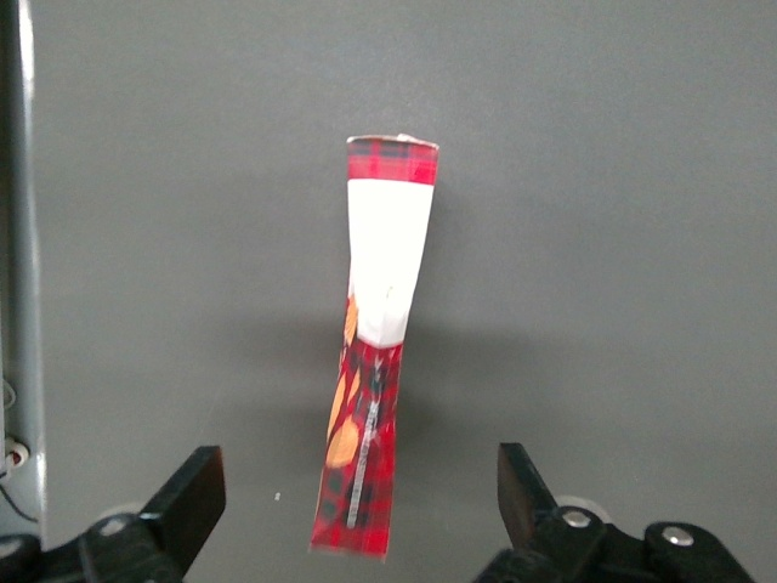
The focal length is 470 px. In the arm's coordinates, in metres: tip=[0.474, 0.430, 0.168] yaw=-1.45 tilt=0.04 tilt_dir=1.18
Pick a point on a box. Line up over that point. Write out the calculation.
Box: at (370, 401)
Where the gripper would land: (370, 386)
Gap right in the picture: about 0.000 m
Gap up in the picture: about -0.007 m
Picture right, in the arm's axes = (cos(yaw), sin(yaw)) = (cos(-1.45), sin(-1.45)) = (0.121, -0.993)
Picture up, in the arm's axes = (-sin(yaw), cos(yaw)) = (0.993, 0.121)
Move = gap right * picture right + gap up * picture up = 0.000 * (0.121, -0.993) + (-0.007) * (0.993, 0.121) = (-0.007, -0.001) m
Target = tip + move = (0.474, 0.430) + (-0.007, -0.001) = (0.467, 0.429) m
Length of the move = sqrt((-0.007)^2 + (-0.001)^2) = 0.007 m
Lined up to begin with (within 0.02 m)? 0.007 < 0.02, so yes
